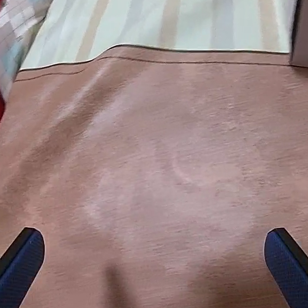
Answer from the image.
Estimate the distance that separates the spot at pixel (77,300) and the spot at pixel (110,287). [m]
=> The distance is about 0.026 meters.
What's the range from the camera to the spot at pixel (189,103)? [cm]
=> 17.9 centimeters, roughly.
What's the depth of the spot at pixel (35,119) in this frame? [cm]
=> I'd estimate 21.0 centimeters.
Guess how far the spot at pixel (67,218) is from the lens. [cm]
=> Looks like 17.6 centimeters.
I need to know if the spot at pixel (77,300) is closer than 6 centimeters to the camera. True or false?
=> false
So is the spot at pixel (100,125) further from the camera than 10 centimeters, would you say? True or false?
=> true
